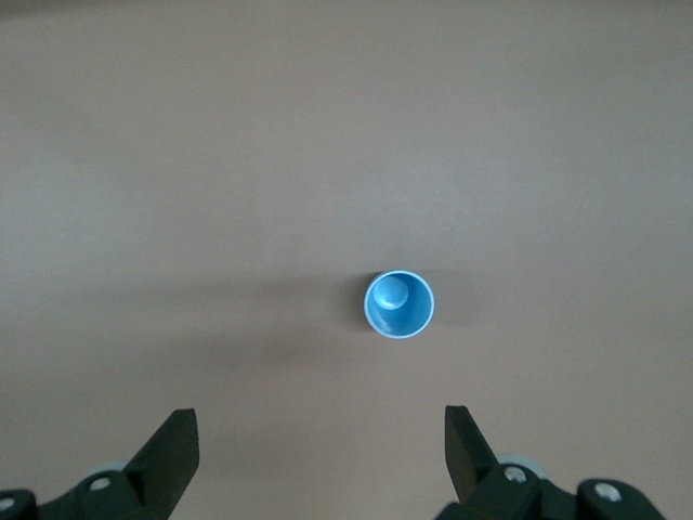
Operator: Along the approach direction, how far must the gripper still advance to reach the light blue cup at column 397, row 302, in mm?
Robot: About 412 mm along the axis.
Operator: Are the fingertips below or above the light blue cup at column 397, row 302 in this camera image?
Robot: In the camera image, the fingertips are below the light blue cup at column 397, row 302.
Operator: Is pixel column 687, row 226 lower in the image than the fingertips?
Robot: No.
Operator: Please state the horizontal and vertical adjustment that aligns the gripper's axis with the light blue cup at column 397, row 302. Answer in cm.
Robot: It's 8.2 cm to the right and 4.5 cm down in the gripper's frame.
